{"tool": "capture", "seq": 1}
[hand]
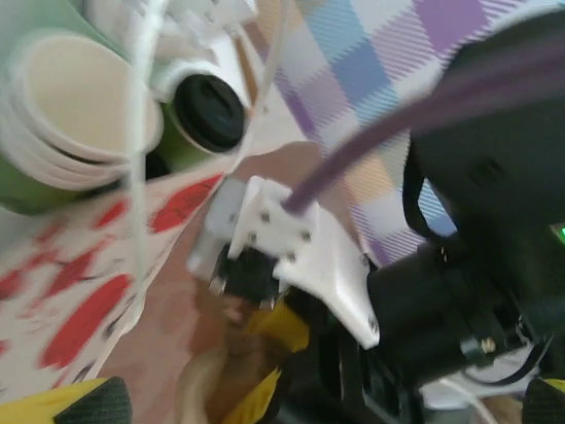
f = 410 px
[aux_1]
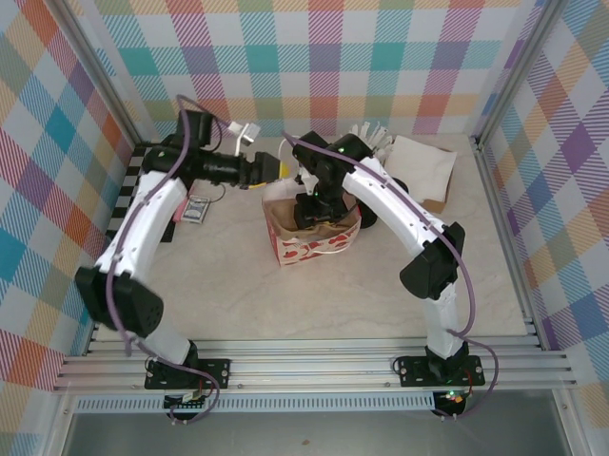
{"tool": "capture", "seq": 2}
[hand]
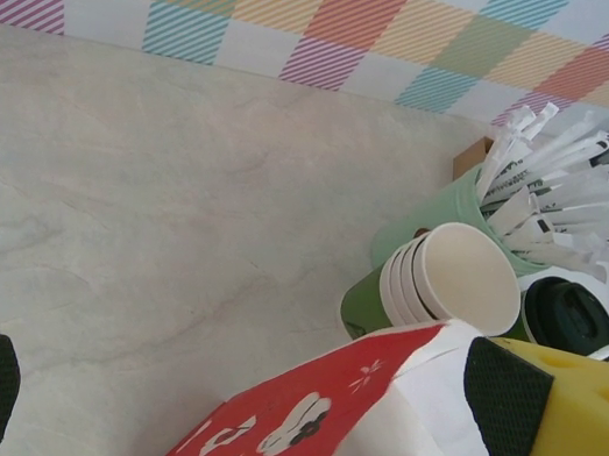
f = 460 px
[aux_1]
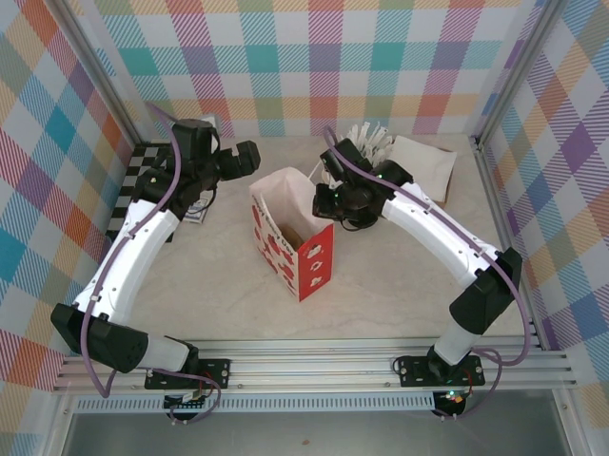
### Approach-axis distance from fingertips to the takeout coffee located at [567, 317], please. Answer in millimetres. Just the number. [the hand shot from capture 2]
245

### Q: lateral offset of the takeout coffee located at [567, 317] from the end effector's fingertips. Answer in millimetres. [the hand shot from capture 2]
294 right

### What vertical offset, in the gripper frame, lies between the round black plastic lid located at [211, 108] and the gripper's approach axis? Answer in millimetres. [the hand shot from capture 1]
21 up

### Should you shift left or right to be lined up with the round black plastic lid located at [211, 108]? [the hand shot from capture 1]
left

